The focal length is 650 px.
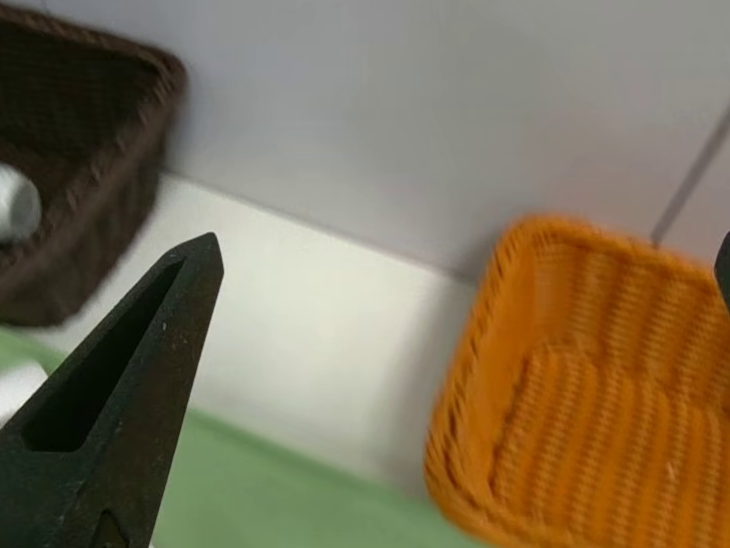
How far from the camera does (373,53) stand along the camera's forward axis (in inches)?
13.99

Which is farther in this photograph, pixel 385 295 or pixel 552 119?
pixel 385 295

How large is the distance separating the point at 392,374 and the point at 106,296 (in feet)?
0.63

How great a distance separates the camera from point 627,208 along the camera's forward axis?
0.36m

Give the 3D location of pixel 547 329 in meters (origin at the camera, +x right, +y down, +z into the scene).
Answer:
(0.117, 0.035, 0.410)

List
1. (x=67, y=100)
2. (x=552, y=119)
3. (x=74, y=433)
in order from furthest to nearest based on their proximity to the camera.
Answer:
1. (x=67, y=100)
2. (x=552, y=119)
3. (x=74, y=433)

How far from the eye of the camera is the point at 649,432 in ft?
1.23

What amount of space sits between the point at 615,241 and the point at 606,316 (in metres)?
0.05

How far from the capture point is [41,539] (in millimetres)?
67

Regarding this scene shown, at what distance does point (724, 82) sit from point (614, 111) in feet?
0.17

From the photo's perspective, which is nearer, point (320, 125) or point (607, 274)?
point (607, 274)

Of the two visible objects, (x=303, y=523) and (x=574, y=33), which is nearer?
(x=574, y=33)

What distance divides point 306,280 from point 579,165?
199 mm

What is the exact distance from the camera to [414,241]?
450 millimetres

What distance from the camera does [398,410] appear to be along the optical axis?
1.286 ft

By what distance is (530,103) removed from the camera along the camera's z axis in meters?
0.34

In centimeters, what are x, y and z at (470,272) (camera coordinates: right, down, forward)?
(7.4, -0.1, 45.3)

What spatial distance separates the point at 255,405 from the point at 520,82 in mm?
233

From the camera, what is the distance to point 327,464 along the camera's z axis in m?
0.35

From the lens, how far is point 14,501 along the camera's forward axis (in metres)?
0.07

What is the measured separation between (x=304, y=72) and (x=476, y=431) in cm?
22.3

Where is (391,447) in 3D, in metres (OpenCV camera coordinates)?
(0.016, 0.100, 0.375)

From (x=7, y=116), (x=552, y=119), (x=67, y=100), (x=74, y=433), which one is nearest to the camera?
(x=74, y=433)
